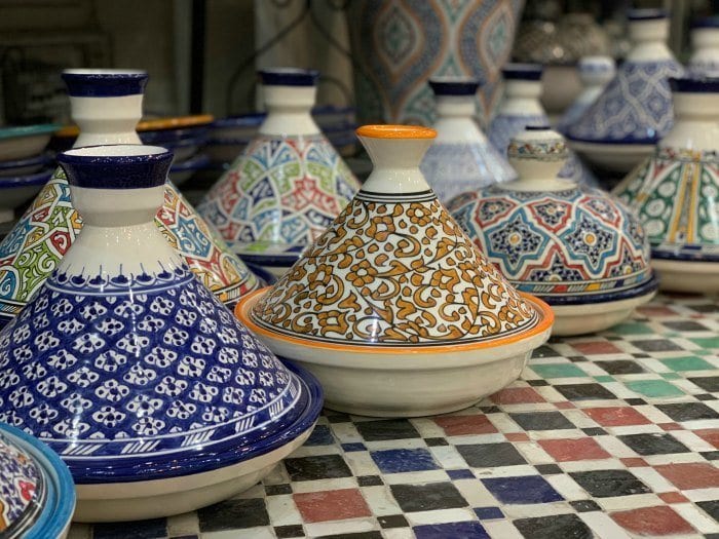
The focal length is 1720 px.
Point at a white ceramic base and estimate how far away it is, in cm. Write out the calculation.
Position in the image: (174, 491)
Endpoints: (73, 517), (311, 431)
Span in pixels = sqrt((311 - 73)^2 + (517 - 431)^2) = 253 px
Actual span: about 18.4 cm
Distance from the camera = focal length * actual span / span in pixels = 1720 * 18.4 / 253 = 125.1 cm
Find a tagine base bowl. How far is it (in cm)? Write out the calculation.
Position in the image: (405, 369)
Endpoints: (235, 313), (519, 372)
Span in pixels = sqrt((519 - 235)^2 + (372 - 313)^2) = 290 px
Actual span: about 24.0 cm
Distance from the camera = focal length * actual span / span in pixels = 1720 * 24.0 / 290 = 142.3 cm
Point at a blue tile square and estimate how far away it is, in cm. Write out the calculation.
Position in the image: (522, 490)
Endpoints: (484, 485), (563, 498)
Span in pixels = sqrt((563 - 484)^2 + (498 - 485)^2) = 80 px
Actual span: about 6.2 cm
Distance from the camera = focal length * actual span / span in pixels = 1720 * 6.2 / 80 = 133.3 cm
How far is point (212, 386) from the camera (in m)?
1.271
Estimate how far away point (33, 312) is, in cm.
129.4
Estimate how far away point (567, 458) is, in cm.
140.0
